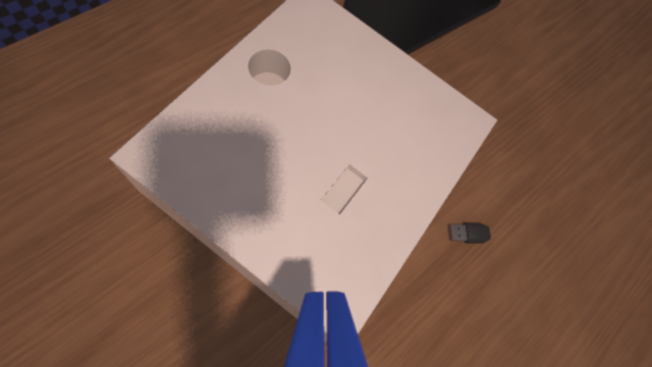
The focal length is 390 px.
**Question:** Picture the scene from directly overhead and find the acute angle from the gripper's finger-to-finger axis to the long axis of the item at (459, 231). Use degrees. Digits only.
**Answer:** 0

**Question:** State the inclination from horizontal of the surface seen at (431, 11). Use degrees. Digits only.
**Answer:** 0

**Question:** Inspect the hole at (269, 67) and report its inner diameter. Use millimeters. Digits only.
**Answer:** 28

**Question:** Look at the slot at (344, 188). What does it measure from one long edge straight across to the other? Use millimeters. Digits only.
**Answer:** 14

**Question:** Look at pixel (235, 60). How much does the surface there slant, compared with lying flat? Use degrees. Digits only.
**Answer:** 0

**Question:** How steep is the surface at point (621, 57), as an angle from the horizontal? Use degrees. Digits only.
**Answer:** 0

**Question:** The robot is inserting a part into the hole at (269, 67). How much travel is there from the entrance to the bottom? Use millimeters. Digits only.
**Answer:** 26

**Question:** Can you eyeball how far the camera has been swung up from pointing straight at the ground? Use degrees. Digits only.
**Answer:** 21

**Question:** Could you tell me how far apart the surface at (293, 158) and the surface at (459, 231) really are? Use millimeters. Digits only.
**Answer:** 145

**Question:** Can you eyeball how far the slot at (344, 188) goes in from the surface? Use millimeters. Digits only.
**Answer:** 7

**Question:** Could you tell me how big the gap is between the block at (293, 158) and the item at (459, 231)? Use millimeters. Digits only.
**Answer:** 25

